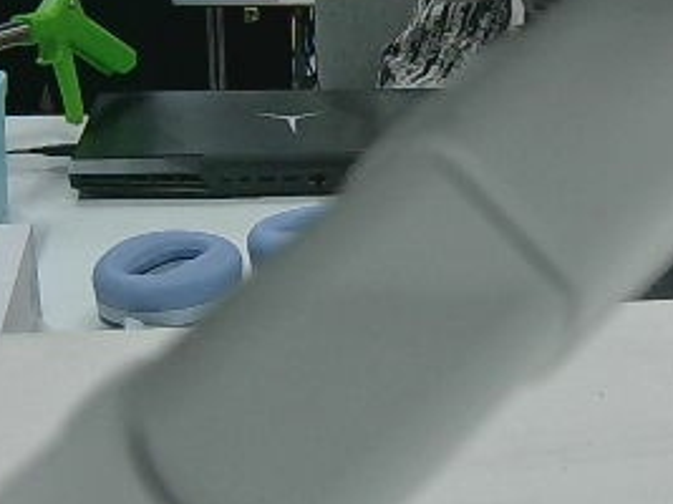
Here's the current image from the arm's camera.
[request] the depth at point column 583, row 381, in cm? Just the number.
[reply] 46.5
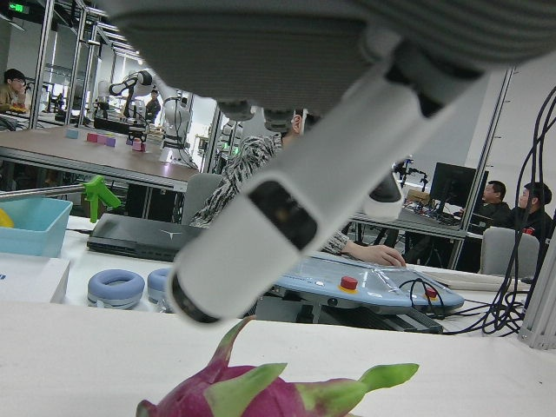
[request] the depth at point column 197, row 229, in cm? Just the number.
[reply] 114.9
